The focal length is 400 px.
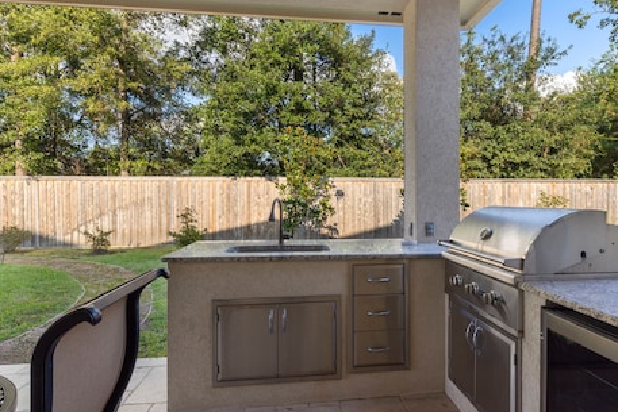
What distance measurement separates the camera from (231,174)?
25.2 ft

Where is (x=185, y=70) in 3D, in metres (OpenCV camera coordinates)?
(-2.57, -2.86, 8.60)

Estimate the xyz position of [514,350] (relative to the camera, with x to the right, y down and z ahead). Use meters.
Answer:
(0.86, 0.61, 1.62)

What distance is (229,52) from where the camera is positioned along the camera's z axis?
8.66 m

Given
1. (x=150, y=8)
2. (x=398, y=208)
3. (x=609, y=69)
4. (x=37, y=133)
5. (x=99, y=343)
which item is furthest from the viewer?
(x=37, y=133)

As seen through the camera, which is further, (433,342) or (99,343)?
(433,342)

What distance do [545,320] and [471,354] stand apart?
0.69m

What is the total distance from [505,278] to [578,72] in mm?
7812

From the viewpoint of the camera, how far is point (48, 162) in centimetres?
772

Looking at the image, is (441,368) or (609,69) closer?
(441,368)

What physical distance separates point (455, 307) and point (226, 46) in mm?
8028

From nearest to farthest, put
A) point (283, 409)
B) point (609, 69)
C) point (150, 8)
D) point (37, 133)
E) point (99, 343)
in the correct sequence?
1. point (99, 343)
2. point (283, 409)
3. point (150, 8)
4. point (609, 69)
5. point (37, 133)

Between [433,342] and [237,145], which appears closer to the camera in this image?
[433,342]

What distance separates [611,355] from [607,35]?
4.87 m

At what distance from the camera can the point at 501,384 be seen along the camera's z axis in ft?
5.66

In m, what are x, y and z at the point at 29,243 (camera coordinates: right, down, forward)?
(-4.04, 0.55, 6.10)

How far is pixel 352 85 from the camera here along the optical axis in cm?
837

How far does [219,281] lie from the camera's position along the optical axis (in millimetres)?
2382

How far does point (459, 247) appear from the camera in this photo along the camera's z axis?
2.18m

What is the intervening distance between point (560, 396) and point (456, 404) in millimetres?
1049

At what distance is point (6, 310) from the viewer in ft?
13.4

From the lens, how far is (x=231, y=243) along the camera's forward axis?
117 inches

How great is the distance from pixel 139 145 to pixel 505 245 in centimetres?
792
